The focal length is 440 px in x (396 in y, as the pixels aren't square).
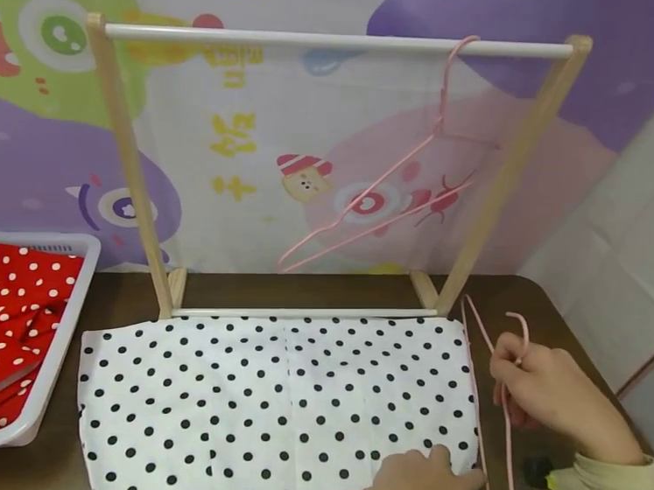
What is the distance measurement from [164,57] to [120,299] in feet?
1.361

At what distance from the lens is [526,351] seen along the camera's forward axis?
17.14 inches

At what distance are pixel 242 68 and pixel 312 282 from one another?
48.0 cm

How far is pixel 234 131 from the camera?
51.7 cm

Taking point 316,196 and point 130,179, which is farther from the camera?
point 316,196

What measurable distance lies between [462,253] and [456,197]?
95 millimetres

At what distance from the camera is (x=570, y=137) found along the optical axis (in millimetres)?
624

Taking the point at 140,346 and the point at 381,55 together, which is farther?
the point at 140,346

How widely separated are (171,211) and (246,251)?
0.470 ft

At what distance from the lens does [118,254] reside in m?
0.681

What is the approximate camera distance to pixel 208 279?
755 millimetres

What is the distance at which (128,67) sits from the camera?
458mm

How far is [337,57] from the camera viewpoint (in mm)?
455

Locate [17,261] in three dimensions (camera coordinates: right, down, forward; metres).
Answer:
(-0.448, 0.027, 0.601)

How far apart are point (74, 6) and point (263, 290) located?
54.3 cm

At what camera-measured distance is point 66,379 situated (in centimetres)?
54.8

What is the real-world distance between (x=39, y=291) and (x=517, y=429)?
2.069ft

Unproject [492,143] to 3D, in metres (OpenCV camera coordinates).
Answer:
(0.206, -0.140, 0.575)

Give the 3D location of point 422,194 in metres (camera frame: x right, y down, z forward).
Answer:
(0.132, -0.078, 0.631)

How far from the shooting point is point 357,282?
2.971ft
